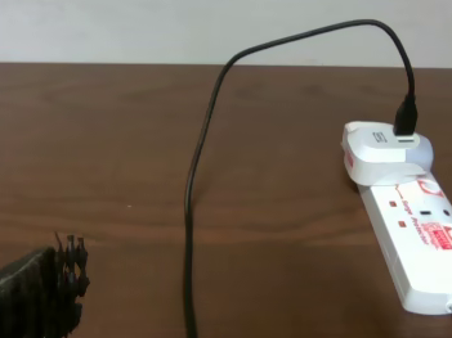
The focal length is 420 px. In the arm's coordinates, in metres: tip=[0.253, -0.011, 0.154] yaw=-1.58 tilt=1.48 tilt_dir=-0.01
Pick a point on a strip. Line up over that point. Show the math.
Strip: at (417, 229)
Spot straight below the gripper: below the image
Offset right in the image ≈ 0.109 m
Offset up in the image ≈ 0.161 m
Image right, in the arm's axes = (cos(yaw), sin(yaw)) = (cos(-1.58), sin(-1.58)) = (-0.009, -1.000)
Image up, in the arm's axes = (-sin(yaw), cos(yaw)) = (1.000, -0.009)
Move = offset right × image right + offset up × image up = 0.109 × (-0.009, -1.000) + 0.161 × (1.000, -0.009) = (0.160, -0.110) m
Goal = tip + move = (0.253, -0.011) + (0.160, -0.110) = (0.413, -0.121) m
Distance to move = √(0.160² + (-0.110)²) = 0.194 m
Lined up before the move (within 0.02 m)? 0.194 ≥ 0.02, so no
